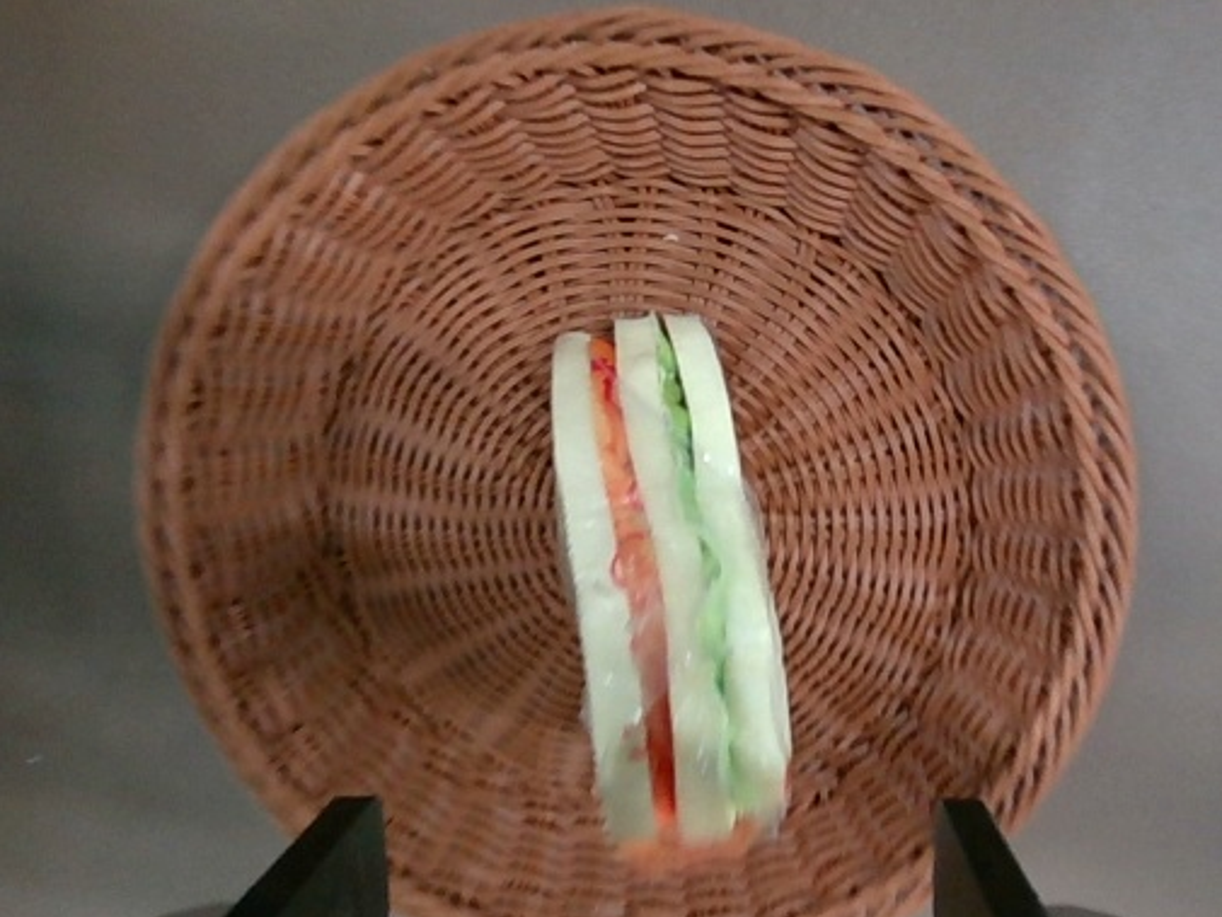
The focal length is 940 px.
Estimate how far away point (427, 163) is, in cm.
26.8
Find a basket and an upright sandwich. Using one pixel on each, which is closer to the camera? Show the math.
Basket: at (320, 405), depth ≈ 30.8 cm
Upright sandwich: at (671, 586), depth ≈ 23.7 cm
Depths: 23.7 < 30.8
Answer: upright sandwich
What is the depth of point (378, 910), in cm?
14.7
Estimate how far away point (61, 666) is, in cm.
34.6
